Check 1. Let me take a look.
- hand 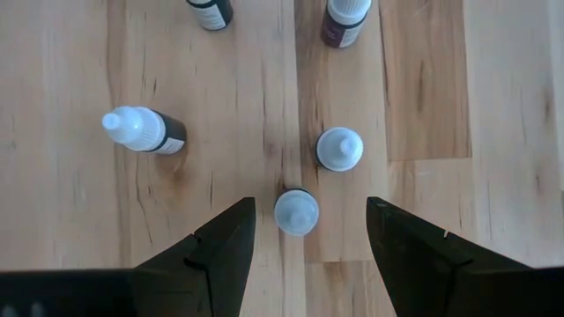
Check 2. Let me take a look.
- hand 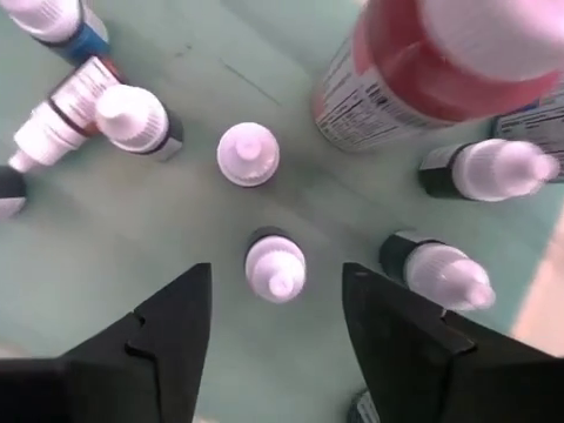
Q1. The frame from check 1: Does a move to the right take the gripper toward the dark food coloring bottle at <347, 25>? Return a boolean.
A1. true

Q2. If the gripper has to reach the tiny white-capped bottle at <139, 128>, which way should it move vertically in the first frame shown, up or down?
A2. up

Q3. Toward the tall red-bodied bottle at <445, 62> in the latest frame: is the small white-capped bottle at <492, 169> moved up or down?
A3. up

